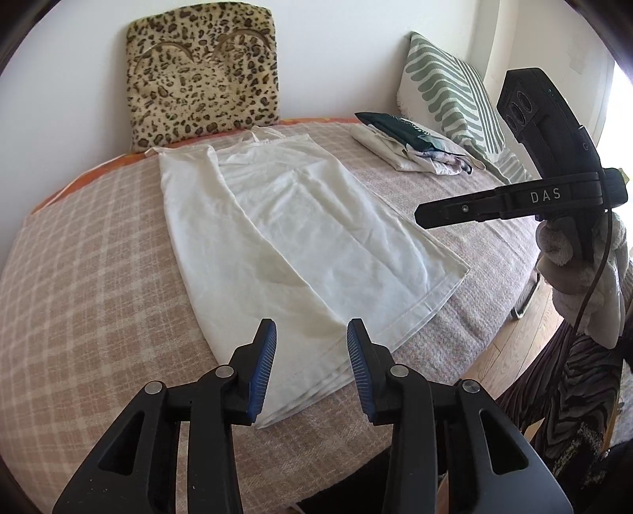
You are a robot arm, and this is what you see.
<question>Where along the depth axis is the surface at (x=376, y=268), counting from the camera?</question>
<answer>9.3 in.</answer>
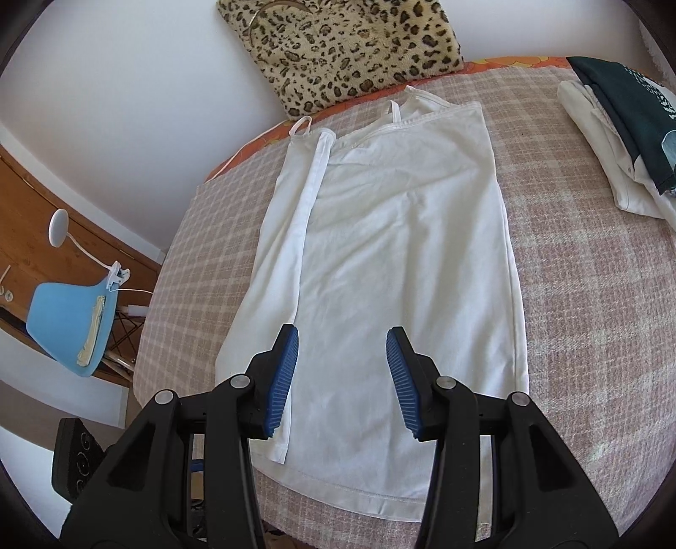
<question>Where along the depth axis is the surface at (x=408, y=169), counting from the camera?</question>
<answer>9.4 in.</answer>
